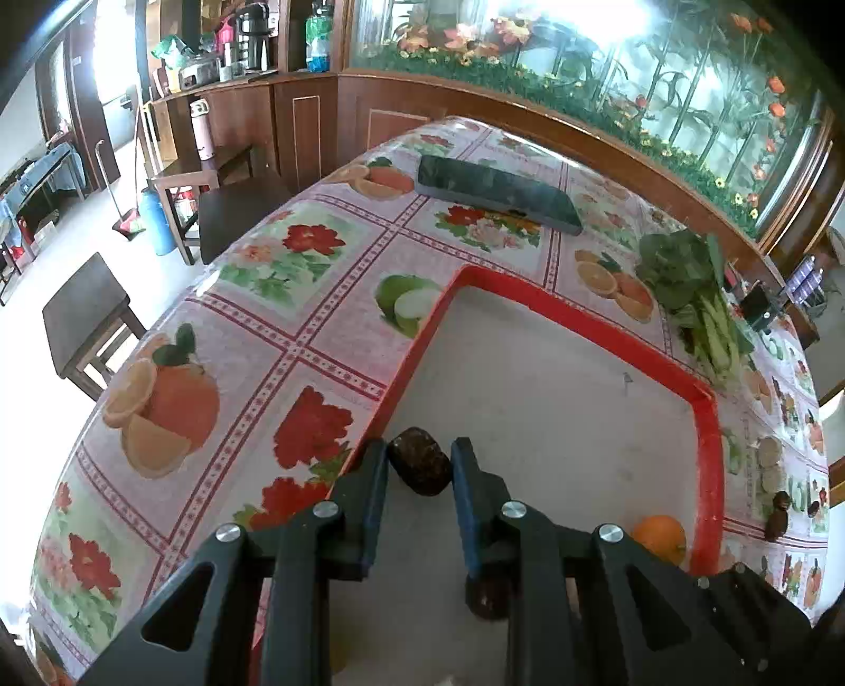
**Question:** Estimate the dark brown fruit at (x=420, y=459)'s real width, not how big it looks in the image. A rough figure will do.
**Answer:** 2 centimetres

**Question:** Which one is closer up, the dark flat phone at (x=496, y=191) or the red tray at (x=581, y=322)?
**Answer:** the red tray

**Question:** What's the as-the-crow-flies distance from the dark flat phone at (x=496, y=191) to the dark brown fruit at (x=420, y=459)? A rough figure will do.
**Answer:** 26 centimetres

